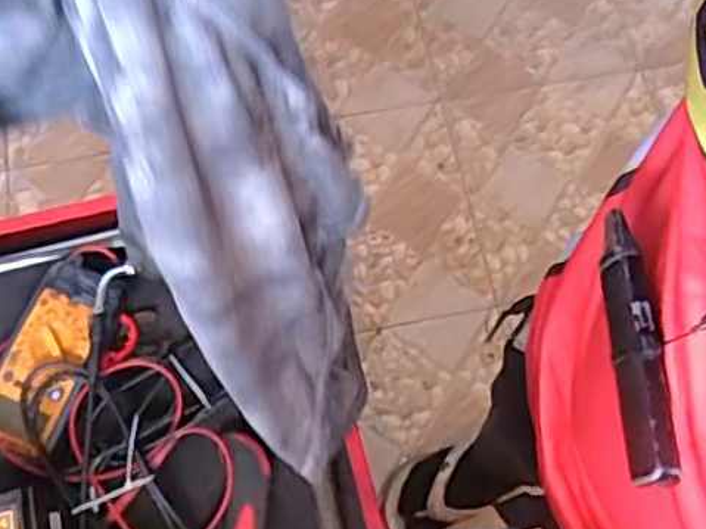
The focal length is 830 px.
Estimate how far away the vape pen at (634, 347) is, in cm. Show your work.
Opposite edges: (617, 209), (655, 484)
Physical size across the line of sight ≈ 11.8 cm
Size in the image = √((655 - 617)² + (484 - 209)²) = 278 px
Depth = focal length × physical size / size in the image = 830 × 11.8 / 278 = 35.2 cm
